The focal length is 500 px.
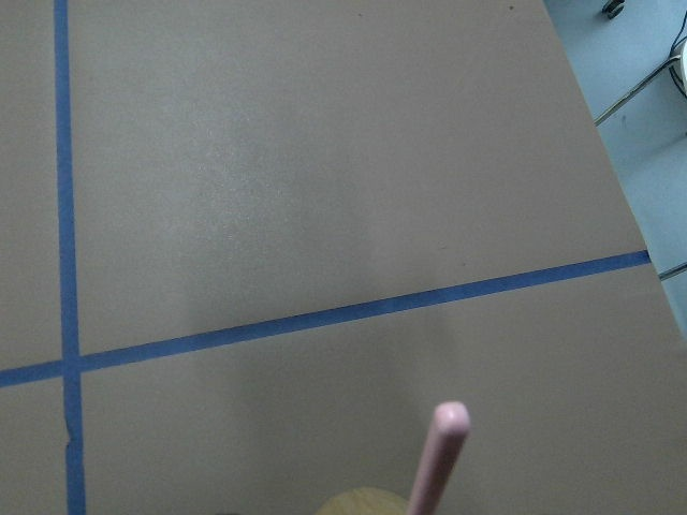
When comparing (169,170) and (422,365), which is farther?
(169,170)

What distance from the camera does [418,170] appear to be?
368mm

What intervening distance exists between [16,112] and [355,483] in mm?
344

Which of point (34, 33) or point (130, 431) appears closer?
point (130, 431)

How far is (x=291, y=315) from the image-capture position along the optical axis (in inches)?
12.77

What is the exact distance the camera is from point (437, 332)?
0.330 meters

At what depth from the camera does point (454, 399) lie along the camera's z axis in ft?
1.040

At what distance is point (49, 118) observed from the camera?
1.159 ft

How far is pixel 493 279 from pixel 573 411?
0.324 ft

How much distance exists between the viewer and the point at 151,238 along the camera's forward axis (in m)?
0.332

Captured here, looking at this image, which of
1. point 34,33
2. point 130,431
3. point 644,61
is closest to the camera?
point 130,431

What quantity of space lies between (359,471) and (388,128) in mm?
241

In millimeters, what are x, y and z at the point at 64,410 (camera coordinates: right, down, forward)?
(-166, 92, 294)

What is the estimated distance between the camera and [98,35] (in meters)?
0.379

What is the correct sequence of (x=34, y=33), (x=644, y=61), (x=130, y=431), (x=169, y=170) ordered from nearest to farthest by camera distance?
(x=130, y=431), (x=169, y=170), (x=34, y=33), (x=644, y=61)

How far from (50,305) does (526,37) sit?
0.415 metres

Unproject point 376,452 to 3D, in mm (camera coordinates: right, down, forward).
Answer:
(19, 120, 303)

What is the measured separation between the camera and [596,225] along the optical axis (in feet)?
1.203

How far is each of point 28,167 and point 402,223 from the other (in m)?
0.261

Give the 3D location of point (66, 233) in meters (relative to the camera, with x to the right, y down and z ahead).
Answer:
(-0.184, -0.015, 0.328)

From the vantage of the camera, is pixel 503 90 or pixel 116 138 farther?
pixel 503 90

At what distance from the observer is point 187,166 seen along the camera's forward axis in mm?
351

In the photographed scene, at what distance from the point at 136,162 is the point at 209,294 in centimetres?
11.1
